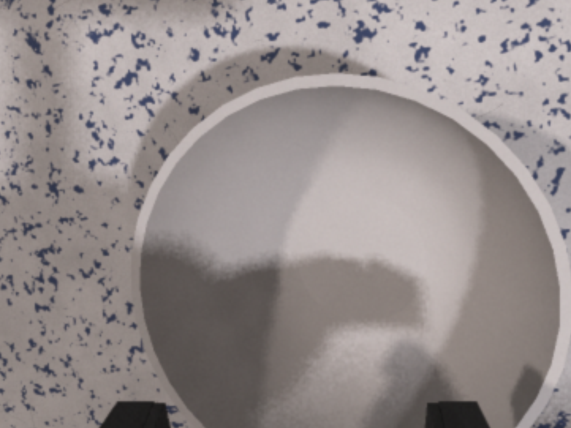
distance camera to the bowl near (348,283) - 18.8cm
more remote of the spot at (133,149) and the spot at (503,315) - The spot at (133,149)
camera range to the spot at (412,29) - 17.0cm
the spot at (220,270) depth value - 18.5cm
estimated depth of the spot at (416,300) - 18.1cm
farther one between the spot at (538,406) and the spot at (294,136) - The spot at (294,136)
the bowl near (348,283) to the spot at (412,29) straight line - 9.1cm
